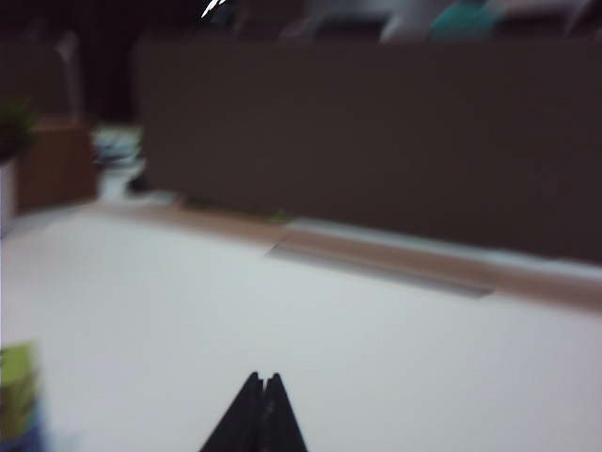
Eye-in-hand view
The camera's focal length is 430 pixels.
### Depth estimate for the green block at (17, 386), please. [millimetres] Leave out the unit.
322

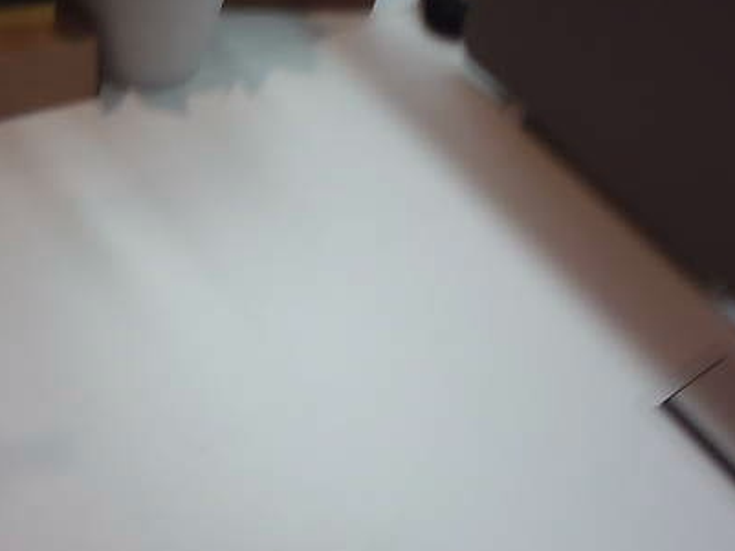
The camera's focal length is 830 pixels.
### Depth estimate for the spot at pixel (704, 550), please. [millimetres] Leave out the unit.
605

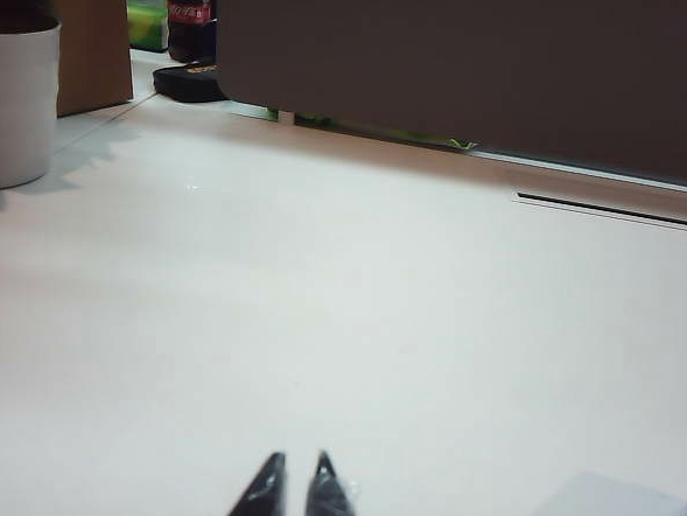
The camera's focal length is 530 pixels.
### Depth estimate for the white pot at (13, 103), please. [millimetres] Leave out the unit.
468

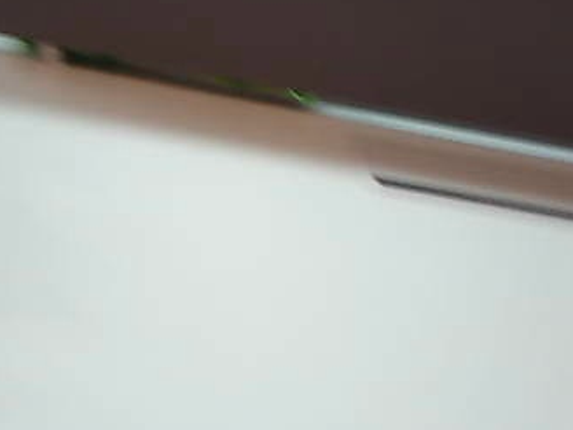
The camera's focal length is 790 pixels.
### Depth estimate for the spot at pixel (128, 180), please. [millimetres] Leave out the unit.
637

